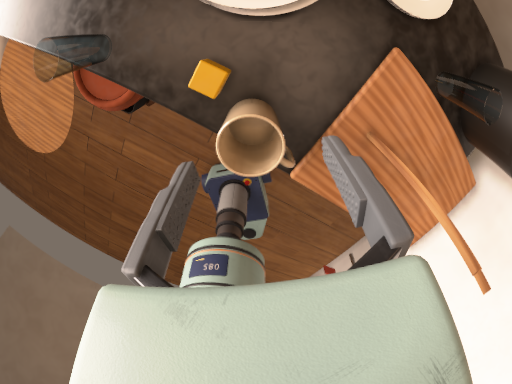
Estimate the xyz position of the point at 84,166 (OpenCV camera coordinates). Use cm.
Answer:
(-148.2, -22.0, 146.3)

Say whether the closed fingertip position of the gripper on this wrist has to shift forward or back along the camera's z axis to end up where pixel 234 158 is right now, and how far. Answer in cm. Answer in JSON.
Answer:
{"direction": "forward", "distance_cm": 22.2}

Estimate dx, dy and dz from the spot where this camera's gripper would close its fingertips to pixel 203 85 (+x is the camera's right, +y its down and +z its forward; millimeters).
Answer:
(-83, -145, 171)

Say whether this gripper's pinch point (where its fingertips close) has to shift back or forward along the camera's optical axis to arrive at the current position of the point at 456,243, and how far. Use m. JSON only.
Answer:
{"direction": "forward", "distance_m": 0.037}

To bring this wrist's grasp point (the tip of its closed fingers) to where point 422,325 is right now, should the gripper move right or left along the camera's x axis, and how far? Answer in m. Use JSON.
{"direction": "right", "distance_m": 0.028}

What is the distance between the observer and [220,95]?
361 mm

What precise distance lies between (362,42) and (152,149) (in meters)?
1.44

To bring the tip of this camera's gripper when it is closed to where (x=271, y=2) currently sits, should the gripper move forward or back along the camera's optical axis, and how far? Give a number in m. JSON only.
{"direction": "forward", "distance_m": 0.098}

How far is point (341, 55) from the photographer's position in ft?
1.01

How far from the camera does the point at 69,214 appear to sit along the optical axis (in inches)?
72.11

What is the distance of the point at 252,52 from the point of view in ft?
1.03

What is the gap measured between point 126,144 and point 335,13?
1540 millimetres

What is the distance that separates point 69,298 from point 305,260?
3.74m

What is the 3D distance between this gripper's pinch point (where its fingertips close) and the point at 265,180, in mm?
1256

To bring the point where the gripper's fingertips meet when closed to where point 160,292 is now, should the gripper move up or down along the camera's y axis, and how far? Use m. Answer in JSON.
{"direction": "down", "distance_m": 0.044}

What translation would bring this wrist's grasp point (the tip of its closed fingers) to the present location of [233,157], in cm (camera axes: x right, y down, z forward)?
(-3.8, -3.6, 22.2)

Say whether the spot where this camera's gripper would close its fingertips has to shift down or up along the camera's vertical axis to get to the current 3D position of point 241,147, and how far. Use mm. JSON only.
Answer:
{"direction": "up", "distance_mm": 62}

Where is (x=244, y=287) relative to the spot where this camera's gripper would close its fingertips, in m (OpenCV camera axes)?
(-0.004, 0.041, -0.091)

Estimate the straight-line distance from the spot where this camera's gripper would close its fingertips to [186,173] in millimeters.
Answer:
44

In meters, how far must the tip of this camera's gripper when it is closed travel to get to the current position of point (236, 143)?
0.28
